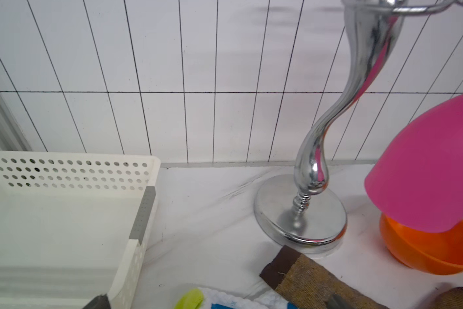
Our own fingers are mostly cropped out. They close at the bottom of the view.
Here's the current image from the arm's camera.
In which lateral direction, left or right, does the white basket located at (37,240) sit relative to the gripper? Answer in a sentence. From the hand's current position, the white basket is to the left.
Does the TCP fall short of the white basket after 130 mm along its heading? yep
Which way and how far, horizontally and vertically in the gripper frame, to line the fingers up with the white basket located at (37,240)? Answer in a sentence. The gripper should go 251 mm to the left and 133 mm down.
